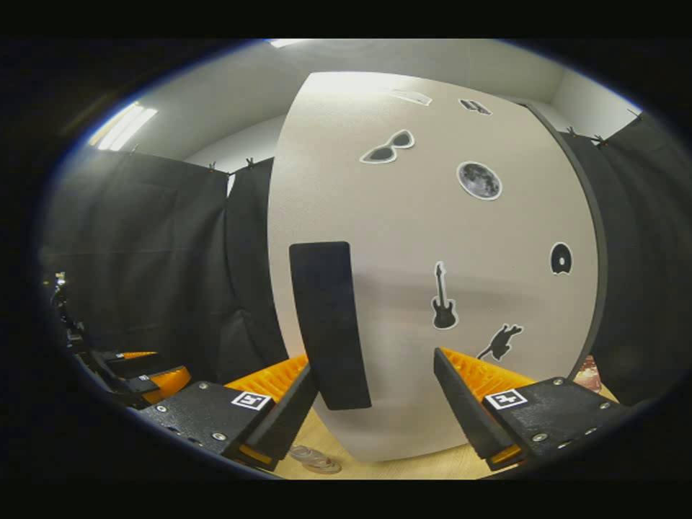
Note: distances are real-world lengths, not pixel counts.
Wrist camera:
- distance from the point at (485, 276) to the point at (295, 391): 15.7 centimeters
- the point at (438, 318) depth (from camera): 14.5 centimeters
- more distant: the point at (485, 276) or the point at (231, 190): the point at (231, 190)
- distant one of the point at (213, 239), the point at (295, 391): the point at (213, 239)
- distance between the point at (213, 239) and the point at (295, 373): 60.8 centimeters
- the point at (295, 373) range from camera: 11.3 centimeters
